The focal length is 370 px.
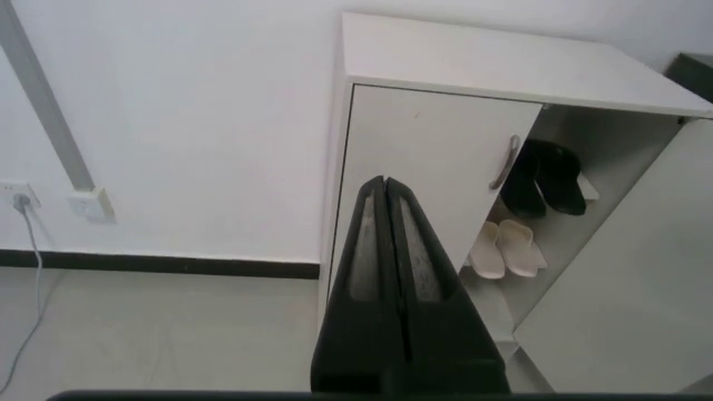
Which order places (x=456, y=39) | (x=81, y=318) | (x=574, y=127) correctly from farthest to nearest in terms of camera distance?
(x=81, y=318) > (x=574, y=127) > (x=456, y=39)

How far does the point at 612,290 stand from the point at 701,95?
386 millimetres

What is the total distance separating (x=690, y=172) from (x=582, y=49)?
254 millimetres

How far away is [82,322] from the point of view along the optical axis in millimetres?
925

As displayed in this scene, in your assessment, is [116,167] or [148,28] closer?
[148,28]

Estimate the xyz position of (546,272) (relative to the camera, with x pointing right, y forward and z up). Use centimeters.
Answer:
(42.2, 79.7, -14.9)

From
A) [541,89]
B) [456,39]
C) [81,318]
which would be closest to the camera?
[541,89]

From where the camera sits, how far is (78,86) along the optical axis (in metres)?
0.680

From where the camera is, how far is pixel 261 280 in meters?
1.057

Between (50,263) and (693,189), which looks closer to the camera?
(693,189)

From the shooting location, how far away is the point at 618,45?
682mm

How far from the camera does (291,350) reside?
36.83 inches

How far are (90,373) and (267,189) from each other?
59.8 cm

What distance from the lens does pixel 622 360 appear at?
2.108 ft

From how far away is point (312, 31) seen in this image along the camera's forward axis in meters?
0.638

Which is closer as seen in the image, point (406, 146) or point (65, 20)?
point (406, 146)

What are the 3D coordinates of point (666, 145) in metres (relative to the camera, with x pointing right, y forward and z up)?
(0.464, 0.535, 0.088)

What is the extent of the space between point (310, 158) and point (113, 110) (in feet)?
1.308

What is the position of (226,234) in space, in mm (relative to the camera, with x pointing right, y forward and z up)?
(-337, 958, -78)

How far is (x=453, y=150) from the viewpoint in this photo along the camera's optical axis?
0.479 metres

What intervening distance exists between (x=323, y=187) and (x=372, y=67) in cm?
46.3

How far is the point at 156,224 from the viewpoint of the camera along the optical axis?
925mm

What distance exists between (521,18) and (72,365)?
1217mm
